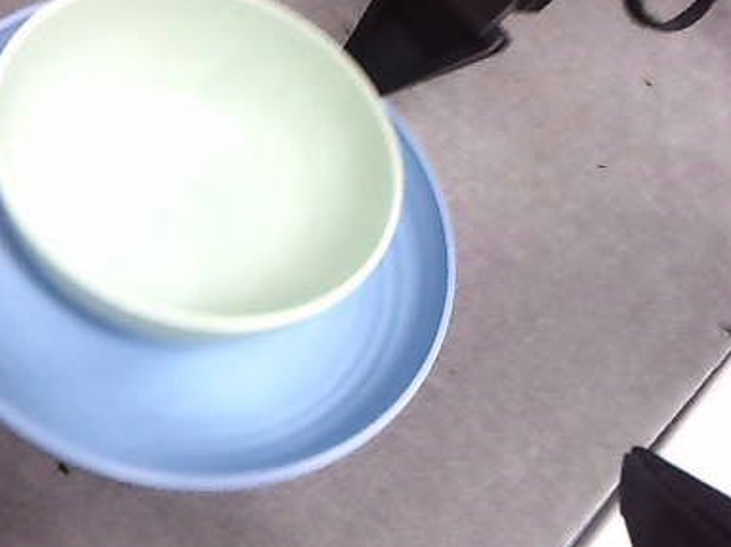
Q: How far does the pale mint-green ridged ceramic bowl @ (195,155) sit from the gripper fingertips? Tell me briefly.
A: The distance from the fingertips to the pale mint-green ridged ceramic bowl @ (195,155) is 238 millimetres.
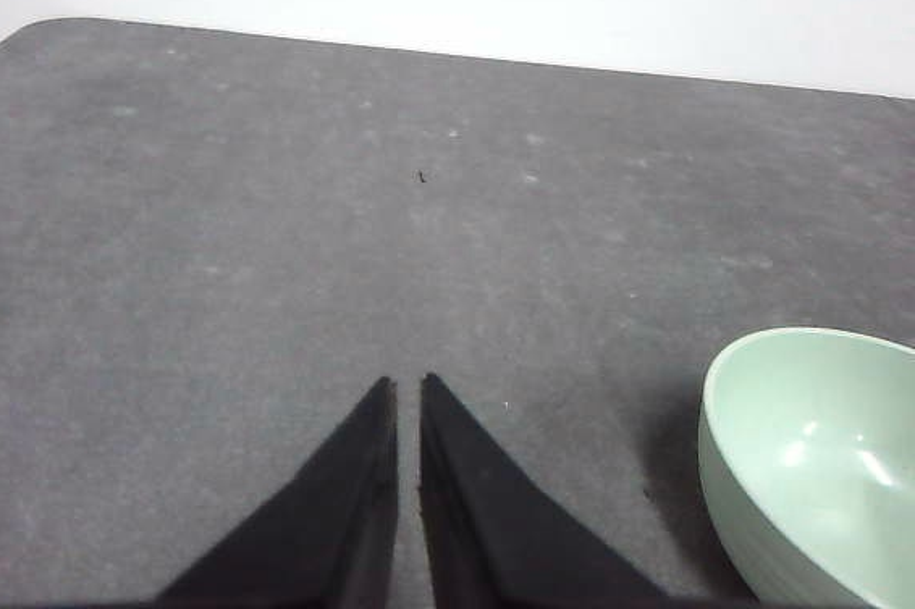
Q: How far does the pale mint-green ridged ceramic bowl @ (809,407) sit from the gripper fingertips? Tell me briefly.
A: The distance from the fingertips to the pale mint-green ridged ceramic bowl @ (809,407) is 233 millimetres.
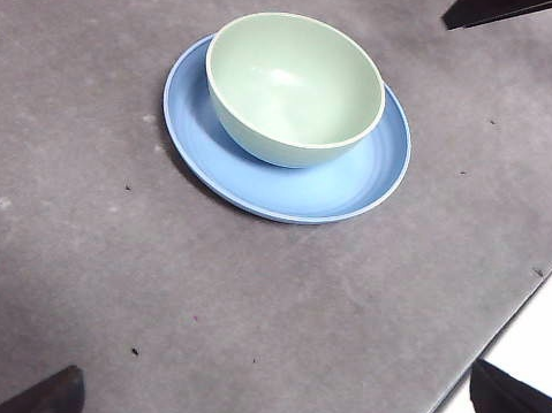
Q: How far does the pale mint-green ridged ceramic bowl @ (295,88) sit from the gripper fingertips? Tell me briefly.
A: The distance from the fingertips to the pale mint-green ridged ceramic bowl @ (295,88) is 374 millimetres.
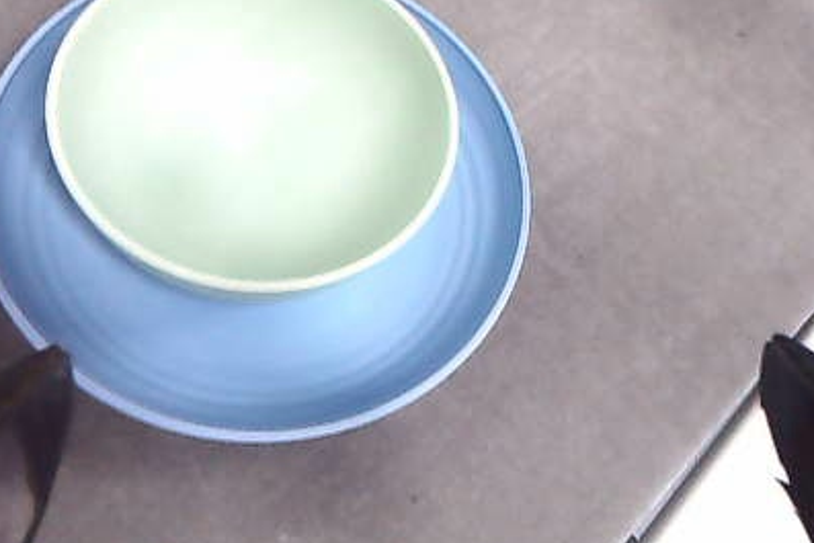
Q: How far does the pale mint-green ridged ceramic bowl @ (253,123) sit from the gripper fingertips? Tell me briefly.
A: The distance from the fingertips to the pale mint-green ridged ceramic bowl @ (253,123) is 264 millimetres.
